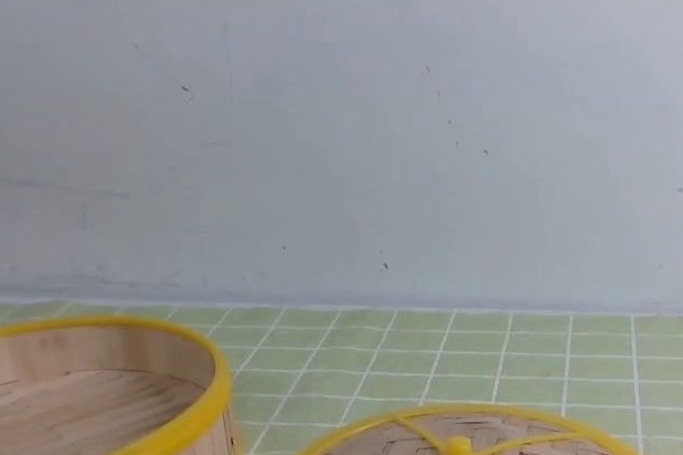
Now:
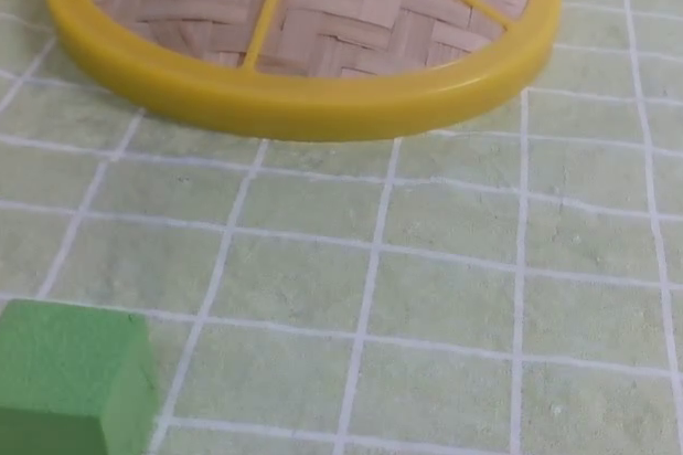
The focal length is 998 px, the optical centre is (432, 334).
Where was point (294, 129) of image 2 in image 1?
out of view
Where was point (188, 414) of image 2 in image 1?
out of view
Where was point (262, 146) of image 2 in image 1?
out of view
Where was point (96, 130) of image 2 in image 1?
out of view
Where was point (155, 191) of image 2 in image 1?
out of view
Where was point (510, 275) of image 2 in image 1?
out of view
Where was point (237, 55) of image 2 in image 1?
out of view
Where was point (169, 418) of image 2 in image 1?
out of view
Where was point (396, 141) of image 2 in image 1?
out of view
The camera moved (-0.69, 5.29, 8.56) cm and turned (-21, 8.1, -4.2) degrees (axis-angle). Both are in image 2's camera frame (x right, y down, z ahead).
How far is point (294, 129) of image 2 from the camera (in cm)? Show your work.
Match in image 1: out of view, so can't triangulate
Depth: about 36.9 cm
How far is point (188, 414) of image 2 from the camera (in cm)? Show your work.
Match in image 1: out of view, so can't triangulate
Depth: about 27.1 cm
